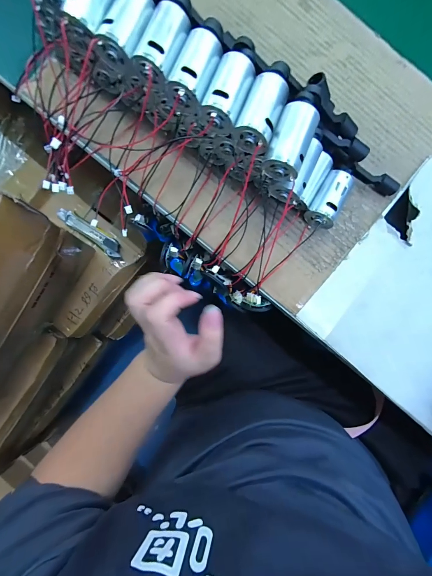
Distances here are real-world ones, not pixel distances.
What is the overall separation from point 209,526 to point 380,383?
247 mm

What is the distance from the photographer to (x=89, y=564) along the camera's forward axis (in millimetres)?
168

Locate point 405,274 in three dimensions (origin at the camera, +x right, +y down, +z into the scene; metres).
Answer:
(0.241, -0.017, 0.346)

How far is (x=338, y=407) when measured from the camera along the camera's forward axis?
45.4 centimetres

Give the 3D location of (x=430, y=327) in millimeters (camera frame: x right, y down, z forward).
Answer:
(277, 51, 352)

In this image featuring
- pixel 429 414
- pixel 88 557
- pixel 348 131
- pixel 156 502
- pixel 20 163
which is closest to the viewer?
pixel 88 557

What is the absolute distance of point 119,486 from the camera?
28.7 cm

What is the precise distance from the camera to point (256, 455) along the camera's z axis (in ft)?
0.936

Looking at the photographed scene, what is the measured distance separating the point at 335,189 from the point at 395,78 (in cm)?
20.0

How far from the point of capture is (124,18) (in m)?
0.233

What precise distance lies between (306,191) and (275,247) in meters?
0.071

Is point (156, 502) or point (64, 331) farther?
point (64, 331)

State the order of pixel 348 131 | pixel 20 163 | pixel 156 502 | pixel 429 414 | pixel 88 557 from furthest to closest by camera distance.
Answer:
pixel 20 163
pixel 429 414
pixel 348 131
pixel 156 502
pixel 88 557

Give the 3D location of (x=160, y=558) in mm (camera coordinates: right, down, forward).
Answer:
(-37, 180, 181)

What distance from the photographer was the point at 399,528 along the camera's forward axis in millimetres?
275

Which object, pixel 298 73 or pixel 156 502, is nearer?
pixel 156 502

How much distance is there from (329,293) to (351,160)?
0.156 metres

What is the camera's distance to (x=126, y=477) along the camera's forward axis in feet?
0.963

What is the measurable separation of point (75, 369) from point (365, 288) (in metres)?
0.705

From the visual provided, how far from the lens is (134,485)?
11.53 inches

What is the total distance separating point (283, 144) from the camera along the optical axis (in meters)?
0.246

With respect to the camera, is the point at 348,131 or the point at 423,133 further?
the point at 423,133

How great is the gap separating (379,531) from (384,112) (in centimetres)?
46.6
